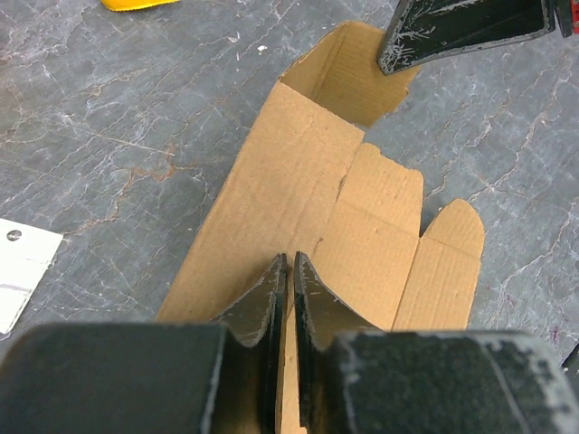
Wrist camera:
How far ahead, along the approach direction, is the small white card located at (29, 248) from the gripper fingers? 4.8 centimeters.
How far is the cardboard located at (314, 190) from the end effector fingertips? 3.5 centimeters.
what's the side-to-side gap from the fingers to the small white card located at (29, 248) 16.6 centimeters to the left.
